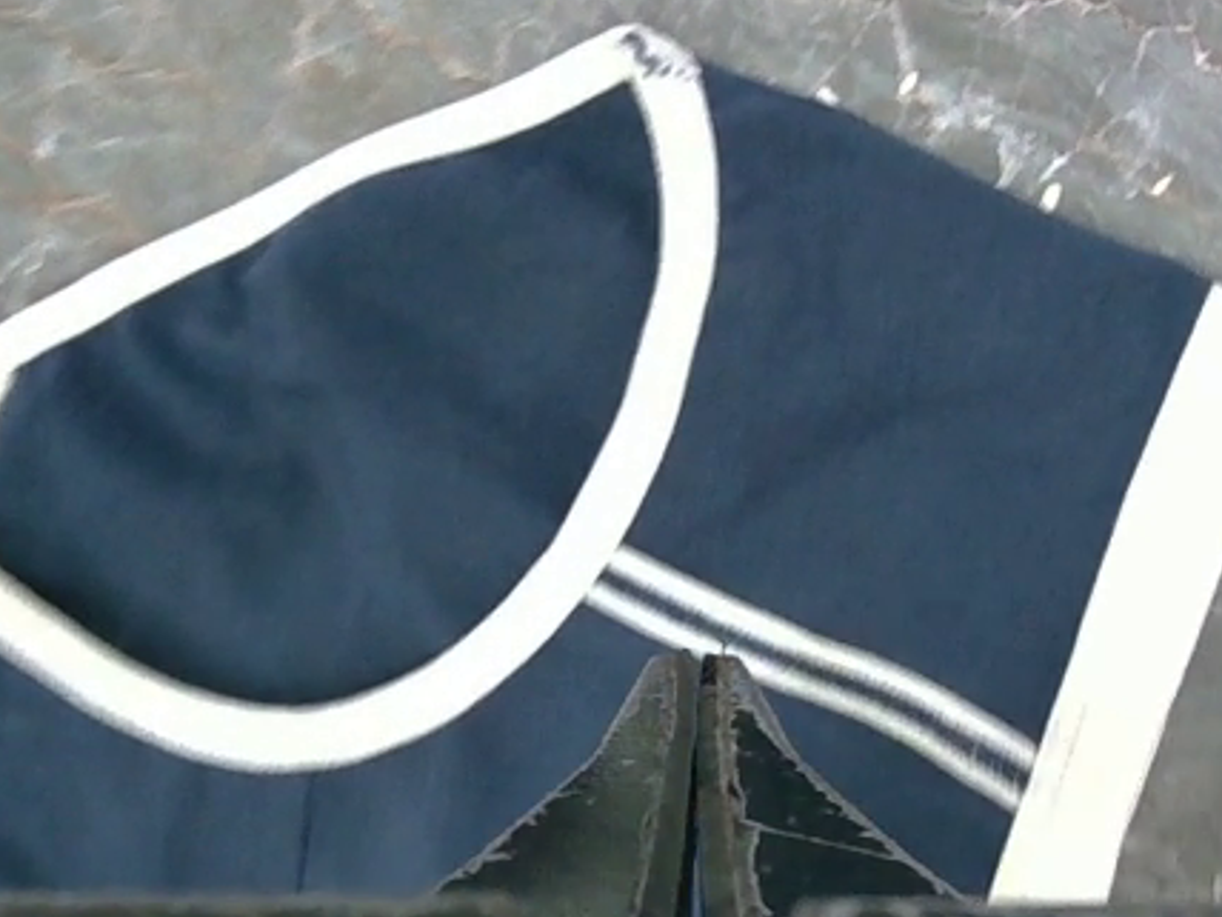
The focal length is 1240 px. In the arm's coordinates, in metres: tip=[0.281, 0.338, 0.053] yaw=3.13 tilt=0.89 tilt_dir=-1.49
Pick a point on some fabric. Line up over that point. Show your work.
Fabric: pixel (629, 378)
Going straight down, the gripper lands at: (732, 649)
Offset right in the picture: about -0.015 m
Offset up in the picture: about 0.042 m
Picture right, in the arm's axes = (cos(yaw), sin(yaw)) = (cos(3.13), sin(3.13)) = (-1.000, 0.012)
Picture up, in the arm's axes = (-sin(yaw), cos(yaw)) = (-0.012, -1.000)
Move = offset right * picture right + offset up * picture up = -0.015 * (-1.000, 0.012) + 0.042 * (-0.012, -1.000) = (0.014, -0.042) m
New position = tip + move = (0.281, 0.338) + (0.014, -0.042) = (0.295, 0.296) m
Length of the move = sqrt(0.014^2 + (-0.042)^2) = 0.044 m
Lined up already (within 0.02 m)? 0.044 >= 0.02, so no
